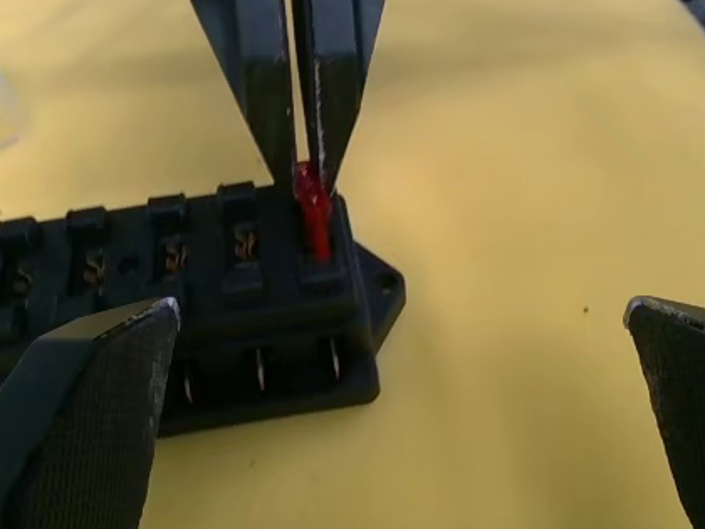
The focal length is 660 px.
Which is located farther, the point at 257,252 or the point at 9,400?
the point at 257,252

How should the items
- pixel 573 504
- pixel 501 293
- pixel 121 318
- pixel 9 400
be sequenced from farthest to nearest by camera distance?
1. pixel 501 293
2. pixel 573 504
3. pixel 121 318
4. pixel 9 400

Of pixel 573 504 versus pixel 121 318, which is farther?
pixel 573 504

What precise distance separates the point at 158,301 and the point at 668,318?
0.075 meters

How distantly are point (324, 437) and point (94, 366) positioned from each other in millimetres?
67

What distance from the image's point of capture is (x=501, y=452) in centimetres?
12.6

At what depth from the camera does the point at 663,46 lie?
0.208 meters

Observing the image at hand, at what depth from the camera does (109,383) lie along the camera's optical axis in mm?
76

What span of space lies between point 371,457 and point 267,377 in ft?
0.084

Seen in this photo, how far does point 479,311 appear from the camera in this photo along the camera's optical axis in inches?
5.80

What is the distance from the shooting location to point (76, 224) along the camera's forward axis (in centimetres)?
13.3

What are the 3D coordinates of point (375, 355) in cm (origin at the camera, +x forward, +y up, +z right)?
(13.2, -1.8, 0.4)

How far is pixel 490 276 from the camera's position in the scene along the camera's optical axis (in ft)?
0.503

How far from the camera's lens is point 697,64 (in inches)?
7.93

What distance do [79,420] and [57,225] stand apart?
82 mm

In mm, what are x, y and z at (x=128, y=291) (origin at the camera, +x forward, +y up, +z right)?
(124, -5, -43)

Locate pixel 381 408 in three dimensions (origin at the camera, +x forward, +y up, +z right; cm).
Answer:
(13.4, -2.9, 0.6)

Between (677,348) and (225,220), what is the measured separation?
85mm

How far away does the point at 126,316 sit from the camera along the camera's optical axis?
88 millimetres

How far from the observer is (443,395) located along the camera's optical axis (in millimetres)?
135

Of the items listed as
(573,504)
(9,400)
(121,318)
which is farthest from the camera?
(573,504)

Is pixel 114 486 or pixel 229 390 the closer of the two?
pixel 114 486

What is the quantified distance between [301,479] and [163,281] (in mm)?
46
